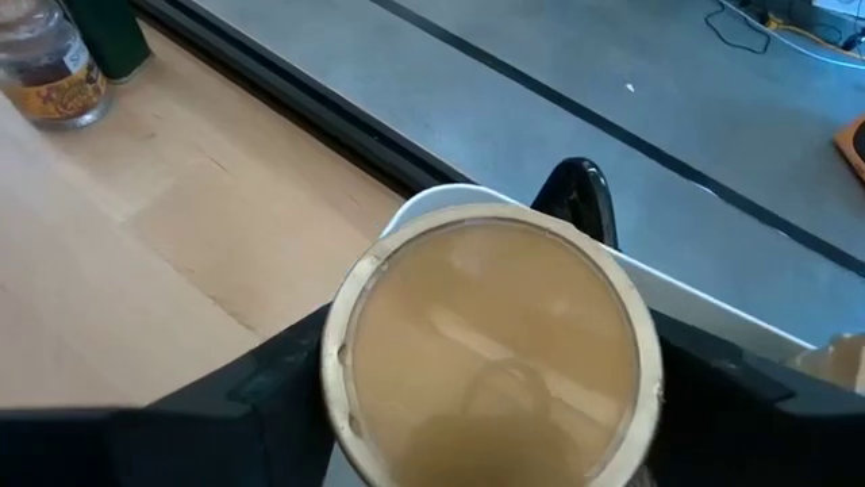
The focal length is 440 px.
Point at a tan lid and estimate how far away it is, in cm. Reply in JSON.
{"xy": [491, 356], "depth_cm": 7.7}
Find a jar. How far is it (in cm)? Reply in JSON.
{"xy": [52, 80], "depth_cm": 20.6}
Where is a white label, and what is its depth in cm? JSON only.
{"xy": [76, 58], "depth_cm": 21.1}
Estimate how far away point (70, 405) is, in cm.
16.4
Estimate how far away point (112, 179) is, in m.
0.215
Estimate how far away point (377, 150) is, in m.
0.230
